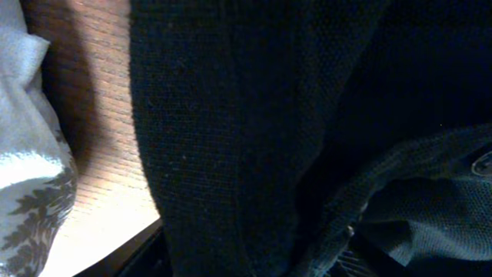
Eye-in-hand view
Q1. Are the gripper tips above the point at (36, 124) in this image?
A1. no

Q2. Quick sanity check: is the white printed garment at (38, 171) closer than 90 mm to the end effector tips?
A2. yes

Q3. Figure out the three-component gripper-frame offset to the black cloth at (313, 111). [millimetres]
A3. right 17 mm, up 51 mm, back 12 mm

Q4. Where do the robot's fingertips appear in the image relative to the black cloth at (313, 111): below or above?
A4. below

